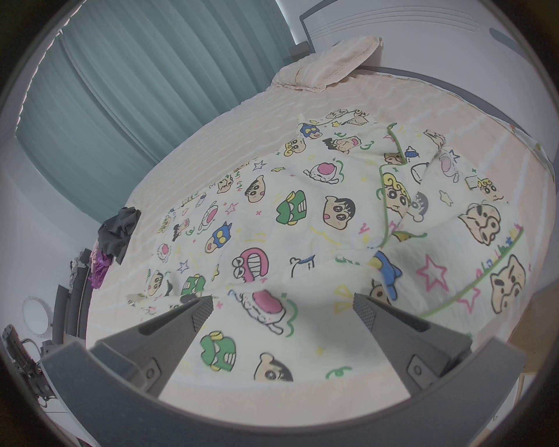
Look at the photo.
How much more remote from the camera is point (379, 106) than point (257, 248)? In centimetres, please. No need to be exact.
7 cm.
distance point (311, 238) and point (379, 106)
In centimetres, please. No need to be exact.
36 cm.
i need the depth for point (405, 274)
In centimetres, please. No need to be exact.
10 cm.
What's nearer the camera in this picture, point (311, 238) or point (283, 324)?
Point (283, 324).
